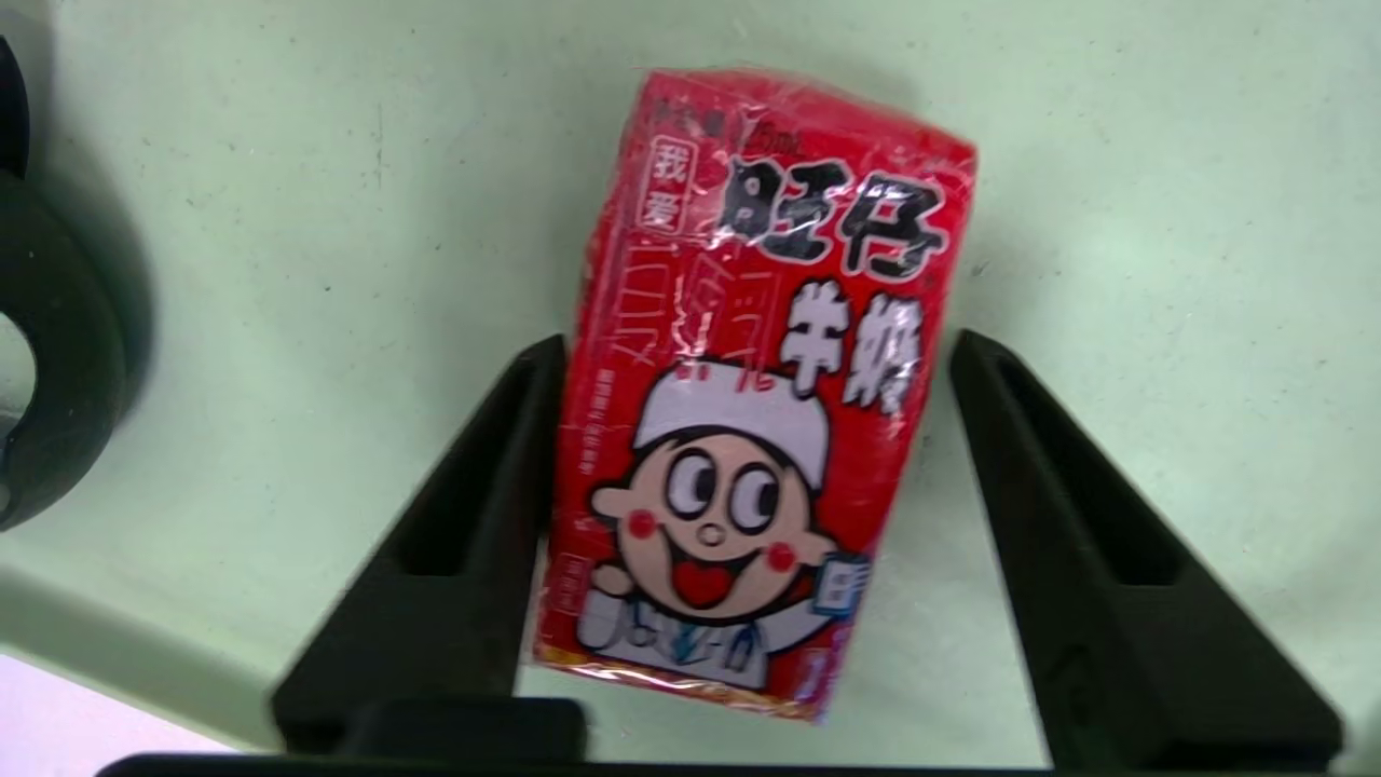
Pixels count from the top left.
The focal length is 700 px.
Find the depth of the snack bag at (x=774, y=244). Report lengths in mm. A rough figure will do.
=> about 85 mm
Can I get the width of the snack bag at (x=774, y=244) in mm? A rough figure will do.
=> about 45 mm
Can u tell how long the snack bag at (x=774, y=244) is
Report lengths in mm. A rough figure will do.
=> about 83 mm
